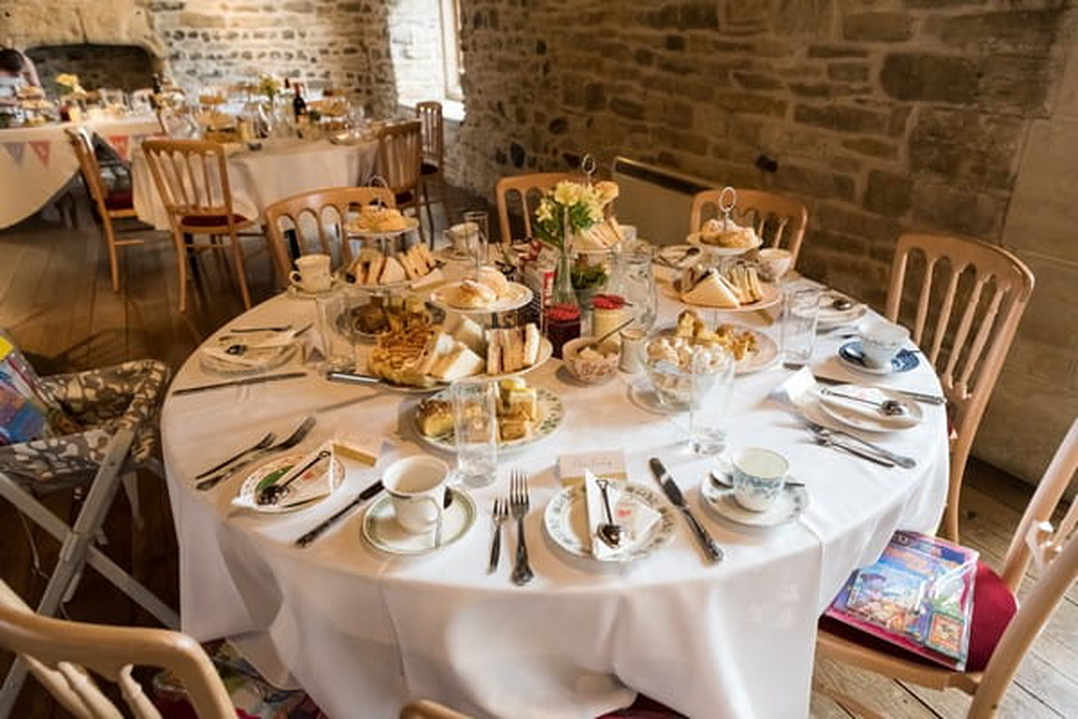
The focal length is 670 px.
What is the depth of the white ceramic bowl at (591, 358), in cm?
135.5
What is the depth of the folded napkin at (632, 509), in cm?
98.0
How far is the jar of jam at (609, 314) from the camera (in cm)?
144.7
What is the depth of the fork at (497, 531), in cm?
99.8
